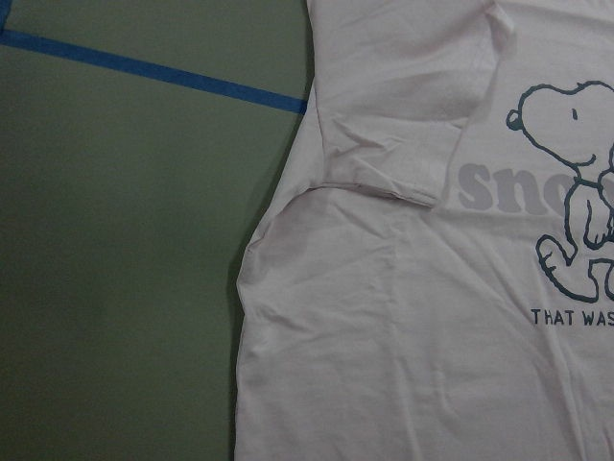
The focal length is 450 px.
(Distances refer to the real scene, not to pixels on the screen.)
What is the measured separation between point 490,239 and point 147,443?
250 millimetres

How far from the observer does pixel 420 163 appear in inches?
11.98

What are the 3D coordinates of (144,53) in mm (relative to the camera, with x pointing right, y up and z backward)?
(-102, 112, -279)

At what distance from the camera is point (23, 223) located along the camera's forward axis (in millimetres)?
250

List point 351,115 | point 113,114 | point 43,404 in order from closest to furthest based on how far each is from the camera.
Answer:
1. point 43,404
2. point 113,114
3. point 351,115

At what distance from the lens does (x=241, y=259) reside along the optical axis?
272 millimetres

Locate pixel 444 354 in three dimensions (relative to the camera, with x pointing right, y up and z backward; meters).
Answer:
(0.089, -0.079, -0.289)

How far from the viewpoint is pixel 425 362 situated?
0.285 metres

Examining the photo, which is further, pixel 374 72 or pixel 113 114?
pixel 374 72

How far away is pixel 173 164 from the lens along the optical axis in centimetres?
27.2

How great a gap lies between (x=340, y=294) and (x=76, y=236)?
0.159 metres

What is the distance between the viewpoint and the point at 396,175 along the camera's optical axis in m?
0.299

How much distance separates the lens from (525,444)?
0.289 m

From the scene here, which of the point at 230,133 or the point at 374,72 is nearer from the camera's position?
the point at 230,133

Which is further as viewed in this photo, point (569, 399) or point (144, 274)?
point (569, 399)

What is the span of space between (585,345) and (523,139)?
0.498 feet

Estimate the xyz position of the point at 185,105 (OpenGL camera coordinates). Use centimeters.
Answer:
(-7.6, 8.0, -27.9)

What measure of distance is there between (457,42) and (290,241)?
0.638ft

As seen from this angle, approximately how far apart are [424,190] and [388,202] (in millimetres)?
27

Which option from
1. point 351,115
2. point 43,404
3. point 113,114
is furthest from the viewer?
point 351,115

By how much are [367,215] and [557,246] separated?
0.143 meters

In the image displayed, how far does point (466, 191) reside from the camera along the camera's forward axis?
30.9 centimetres

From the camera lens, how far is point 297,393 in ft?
0.875
